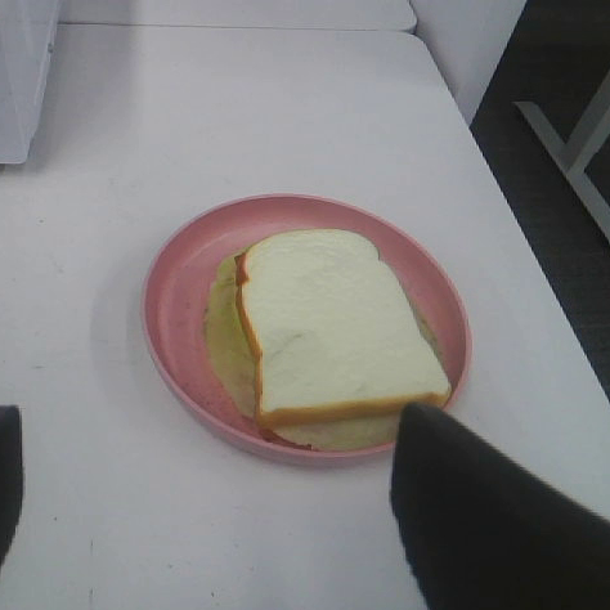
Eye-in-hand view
(1) Given the gripper's current pointing direction, how far ahead of the fingertips is the round pink plate at column 174, row 322?
A) 28.9 cm B) 18.2 cm
Solution: A
(2) I'd like the distance from the camera to the sandwich at column 340, row 330.
A) 37.6 cm B) 19.9 cm
Solution: A
(3) For alignment with the round pink plate at column 174, row 322, what lateral step should the arm take? [cm]
Solution: Left: 1.9 cm
(4) How far do the fingertips need to slide left or right to match up with the sandwich at column 340, row 330?
A) left: 8.0 cm B) right: 8.0 cm
Solution: B
